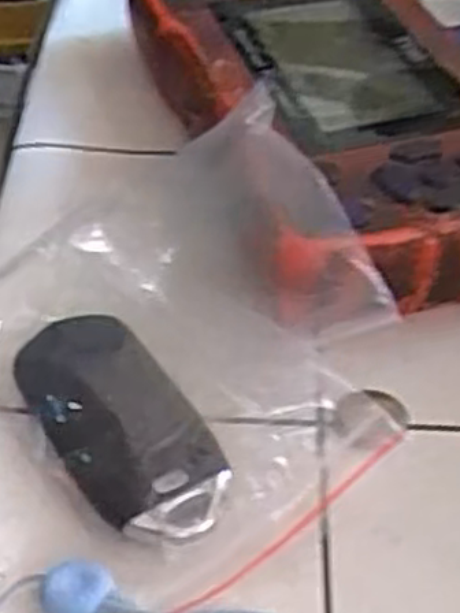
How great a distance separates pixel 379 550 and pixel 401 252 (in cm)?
8.1

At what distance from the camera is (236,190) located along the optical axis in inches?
11.01

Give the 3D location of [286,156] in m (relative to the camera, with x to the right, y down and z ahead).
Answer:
(0.015, -0.040, 0.275)

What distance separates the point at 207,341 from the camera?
26.2 cm

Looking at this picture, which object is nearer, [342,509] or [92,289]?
[342,509]

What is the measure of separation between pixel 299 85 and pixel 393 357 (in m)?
0.094

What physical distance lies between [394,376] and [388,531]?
0.051 meters

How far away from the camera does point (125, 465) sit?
235mm

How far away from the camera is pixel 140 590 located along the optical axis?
0.726ft

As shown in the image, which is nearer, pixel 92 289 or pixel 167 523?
pixel 167 523

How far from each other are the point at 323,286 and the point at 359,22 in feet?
0.413

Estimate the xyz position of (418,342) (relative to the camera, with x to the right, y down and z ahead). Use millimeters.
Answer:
(53, 11, 285)

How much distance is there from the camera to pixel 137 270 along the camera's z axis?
0.269 metres

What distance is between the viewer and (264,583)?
0.228 m

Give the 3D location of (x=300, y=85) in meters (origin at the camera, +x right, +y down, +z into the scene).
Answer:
(0.022, -0.068, 0.317)

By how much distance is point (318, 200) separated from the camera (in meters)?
0.268

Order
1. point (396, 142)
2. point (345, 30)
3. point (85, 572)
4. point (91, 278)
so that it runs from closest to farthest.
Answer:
1. point (85, 572)
2. point (91, 278)
3. point (396, 142)
4. point (345, 30)

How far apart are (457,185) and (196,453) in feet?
0.358

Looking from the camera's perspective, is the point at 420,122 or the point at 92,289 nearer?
the point at 92,289

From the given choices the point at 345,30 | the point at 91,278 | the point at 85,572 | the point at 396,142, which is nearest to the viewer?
the point at 85,572

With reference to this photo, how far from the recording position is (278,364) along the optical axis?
257 mm

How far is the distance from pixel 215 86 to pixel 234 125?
1.78 inches

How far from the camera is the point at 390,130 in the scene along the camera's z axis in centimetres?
30.7
